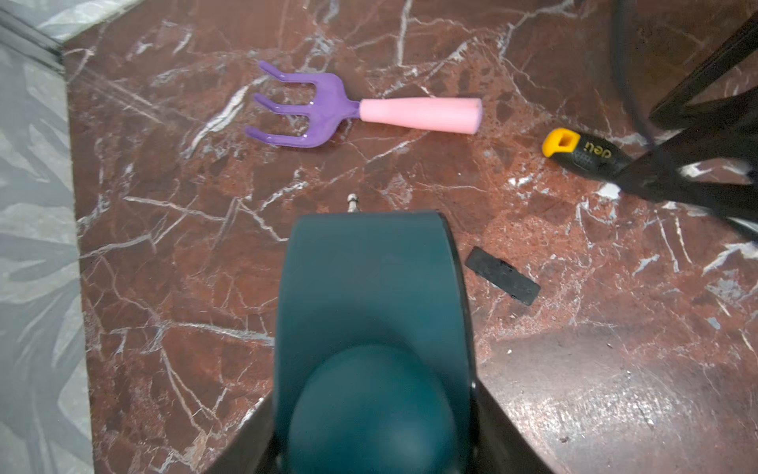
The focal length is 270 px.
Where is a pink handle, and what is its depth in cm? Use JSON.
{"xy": [370, 113], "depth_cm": 23.4}
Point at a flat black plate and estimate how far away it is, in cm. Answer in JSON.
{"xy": [503, 281], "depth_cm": 21.4}
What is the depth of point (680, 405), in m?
0.184
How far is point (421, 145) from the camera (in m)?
0.239
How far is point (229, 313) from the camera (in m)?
0.265
